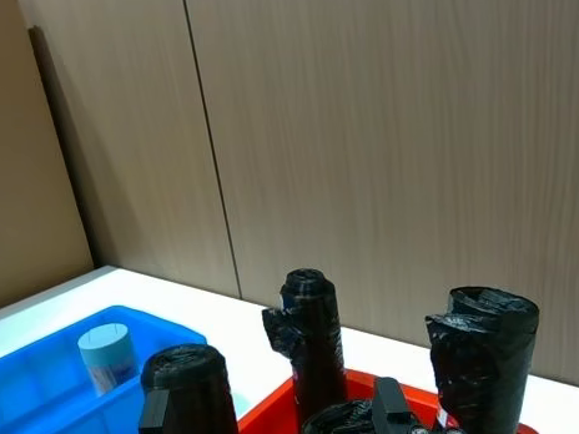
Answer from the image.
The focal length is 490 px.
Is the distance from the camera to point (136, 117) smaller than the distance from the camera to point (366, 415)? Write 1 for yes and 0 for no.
0
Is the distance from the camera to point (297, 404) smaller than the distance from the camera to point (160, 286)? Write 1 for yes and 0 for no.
1
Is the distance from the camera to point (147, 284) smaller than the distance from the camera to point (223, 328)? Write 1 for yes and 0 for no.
0
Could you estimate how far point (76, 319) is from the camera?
Approx. 0.733 meters.
